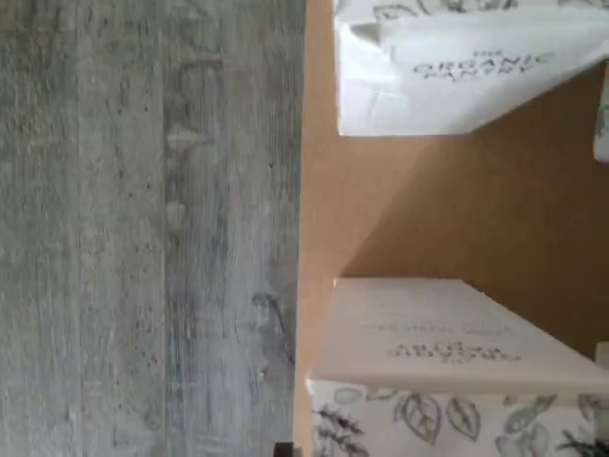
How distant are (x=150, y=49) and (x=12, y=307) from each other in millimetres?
188

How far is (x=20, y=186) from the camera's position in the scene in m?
0.371

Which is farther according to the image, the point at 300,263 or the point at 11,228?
the point at 11,228

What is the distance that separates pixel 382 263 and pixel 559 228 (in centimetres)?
8.9

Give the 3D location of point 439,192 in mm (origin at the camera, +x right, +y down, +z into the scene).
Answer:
(64, -24, 293)

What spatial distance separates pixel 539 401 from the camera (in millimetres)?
110

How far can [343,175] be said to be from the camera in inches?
11.63

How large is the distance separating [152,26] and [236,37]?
53 mm

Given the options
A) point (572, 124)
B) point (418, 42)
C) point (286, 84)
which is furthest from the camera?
point (286, 84)

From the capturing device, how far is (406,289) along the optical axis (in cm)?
24.8

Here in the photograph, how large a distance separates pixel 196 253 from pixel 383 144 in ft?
0.485

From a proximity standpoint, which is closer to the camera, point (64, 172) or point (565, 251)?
point (565, 251)

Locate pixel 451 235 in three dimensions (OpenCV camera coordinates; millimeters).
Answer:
(71, -2, 293)

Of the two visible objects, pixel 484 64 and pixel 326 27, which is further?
pixel 326 27

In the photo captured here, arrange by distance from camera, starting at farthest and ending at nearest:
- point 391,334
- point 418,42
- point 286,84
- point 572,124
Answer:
point 286,84 → point 572,124 → point 391,334 → point 418,42

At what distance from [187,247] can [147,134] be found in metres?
0.076

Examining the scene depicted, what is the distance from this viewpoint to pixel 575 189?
0.286m

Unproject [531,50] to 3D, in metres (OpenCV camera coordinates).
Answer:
(0.046, -0.040, 0.122)

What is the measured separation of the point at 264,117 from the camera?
0.365 meters

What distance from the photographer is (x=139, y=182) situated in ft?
1.211

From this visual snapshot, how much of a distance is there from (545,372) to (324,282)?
0.184 metres

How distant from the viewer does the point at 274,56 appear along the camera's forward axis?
362mm

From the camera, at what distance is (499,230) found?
29.1 centimetres
